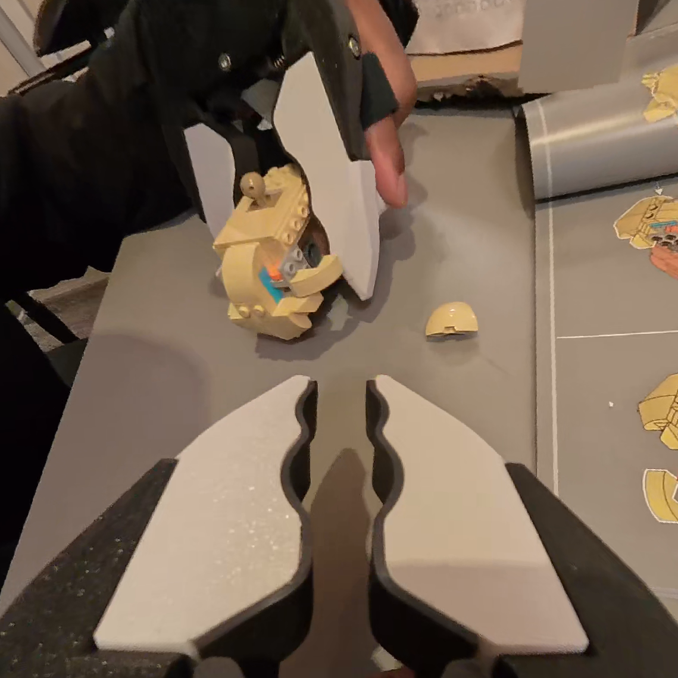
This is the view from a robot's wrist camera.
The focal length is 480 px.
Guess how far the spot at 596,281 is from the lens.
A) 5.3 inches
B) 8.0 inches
B
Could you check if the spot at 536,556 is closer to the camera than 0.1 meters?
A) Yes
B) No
A
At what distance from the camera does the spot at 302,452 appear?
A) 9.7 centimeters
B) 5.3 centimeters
A
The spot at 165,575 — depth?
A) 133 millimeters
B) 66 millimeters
B
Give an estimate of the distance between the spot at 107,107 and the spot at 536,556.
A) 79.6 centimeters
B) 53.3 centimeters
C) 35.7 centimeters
C
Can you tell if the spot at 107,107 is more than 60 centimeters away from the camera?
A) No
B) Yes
A
